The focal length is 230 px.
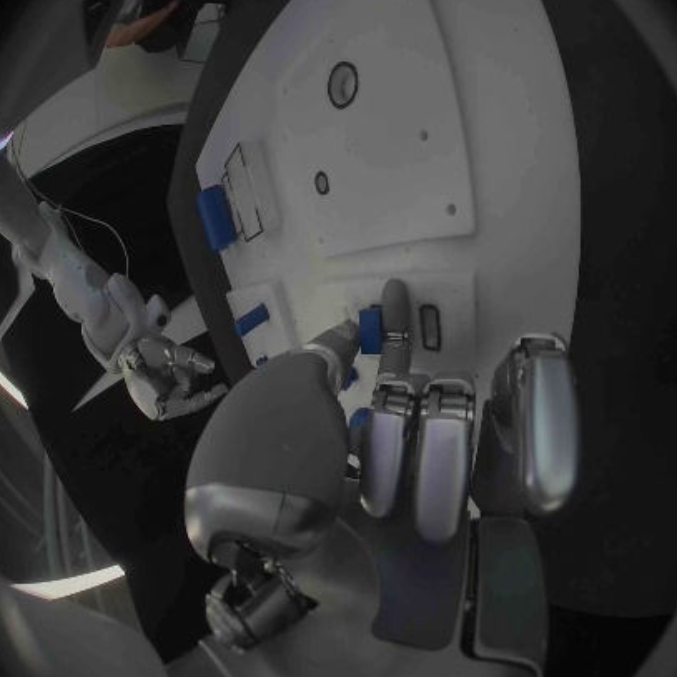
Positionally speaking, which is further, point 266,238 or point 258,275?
point 258,275

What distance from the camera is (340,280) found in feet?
0.531

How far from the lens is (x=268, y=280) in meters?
0.240

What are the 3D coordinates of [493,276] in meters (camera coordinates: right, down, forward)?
(0.074, -0.025, 0.093)

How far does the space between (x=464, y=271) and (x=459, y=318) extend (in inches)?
0.78

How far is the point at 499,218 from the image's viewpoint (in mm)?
81

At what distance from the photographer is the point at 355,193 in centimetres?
12.1

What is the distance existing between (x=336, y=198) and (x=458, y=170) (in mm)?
73

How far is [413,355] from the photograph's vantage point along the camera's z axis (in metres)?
0.138

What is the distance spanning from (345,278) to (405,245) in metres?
0.050

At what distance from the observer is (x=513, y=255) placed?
8.3cm

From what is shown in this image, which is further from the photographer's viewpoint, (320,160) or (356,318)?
(356,318)

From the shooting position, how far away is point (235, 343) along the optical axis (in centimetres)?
43.5

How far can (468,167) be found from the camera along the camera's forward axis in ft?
0.256

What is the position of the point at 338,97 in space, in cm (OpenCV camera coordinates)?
(-0.2, -11.0, 10.4)

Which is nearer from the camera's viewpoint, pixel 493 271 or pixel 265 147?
pixel 493 271

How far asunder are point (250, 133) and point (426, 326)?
0.655ft

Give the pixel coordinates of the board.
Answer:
(448, 102)
